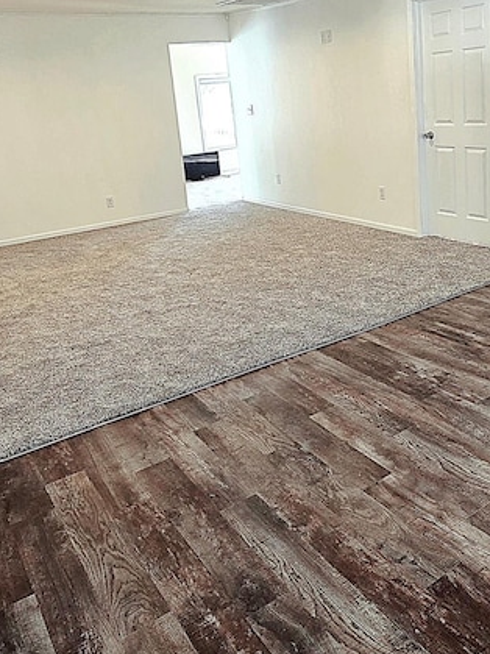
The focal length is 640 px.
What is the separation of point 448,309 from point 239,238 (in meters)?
2.93

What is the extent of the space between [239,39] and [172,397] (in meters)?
5.69

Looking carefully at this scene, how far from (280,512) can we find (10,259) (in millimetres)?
4858

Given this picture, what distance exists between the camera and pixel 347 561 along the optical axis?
6.54ft

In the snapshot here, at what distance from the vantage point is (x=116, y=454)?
9.09 ft

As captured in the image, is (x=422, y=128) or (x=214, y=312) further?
(x=422, y=128)

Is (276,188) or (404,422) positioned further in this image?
(276,188)

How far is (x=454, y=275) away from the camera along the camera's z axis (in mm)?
4426

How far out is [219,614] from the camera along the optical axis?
1.89 m

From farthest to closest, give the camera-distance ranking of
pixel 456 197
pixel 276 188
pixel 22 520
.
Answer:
pixel 276 188 > pixel 456 197 > pixel 22 520

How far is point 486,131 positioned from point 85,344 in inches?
133

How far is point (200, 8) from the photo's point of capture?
6.84m

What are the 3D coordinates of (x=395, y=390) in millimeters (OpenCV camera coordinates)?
(702, 288, 2923)

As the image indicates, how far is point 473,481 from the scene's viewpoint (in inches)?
88.0

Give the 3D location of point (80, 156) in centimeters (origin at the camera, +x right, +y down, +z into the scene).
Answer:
(-176, -188, 712)

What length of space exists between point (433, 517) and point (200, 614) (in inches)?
30.4

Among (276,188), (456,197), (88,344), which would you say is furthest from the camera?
(276,188)

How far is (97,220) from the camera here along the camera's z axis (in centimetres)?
743

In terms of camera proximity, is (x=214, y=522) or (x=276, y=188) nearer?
(x=214, y=522)

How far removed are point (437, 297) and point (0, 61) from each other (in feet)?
16.6

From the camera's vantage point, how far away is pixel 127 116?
7255 mm

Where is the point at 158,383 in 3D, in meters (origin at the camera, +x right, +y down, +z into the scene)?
(-0.41, 0.26, 3.35)

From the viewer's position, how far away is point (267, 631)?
181 centimetres
